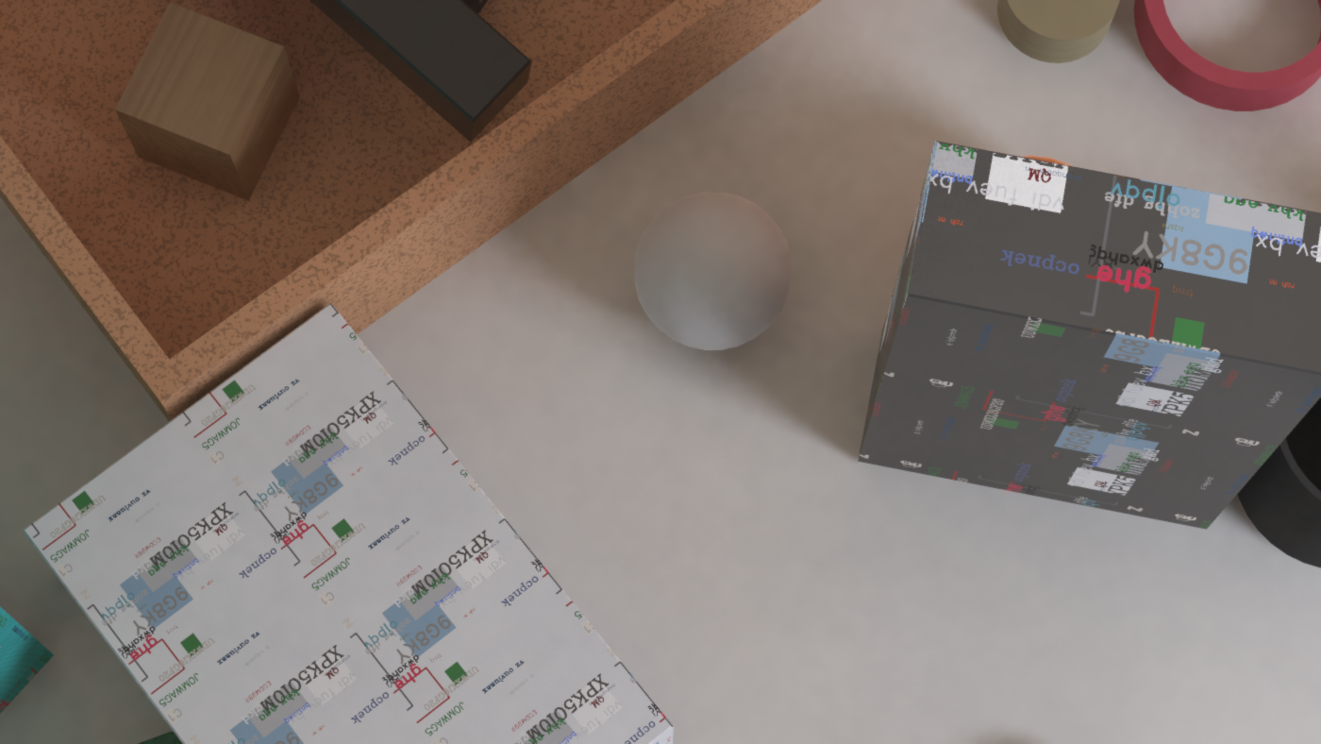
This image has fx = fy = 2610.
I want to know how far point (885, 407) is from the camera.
103 cm
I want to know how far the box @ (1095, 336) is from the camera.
90 cm
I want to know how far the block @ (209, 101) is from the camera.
109 cm
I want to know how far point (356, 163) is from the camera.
114 cm
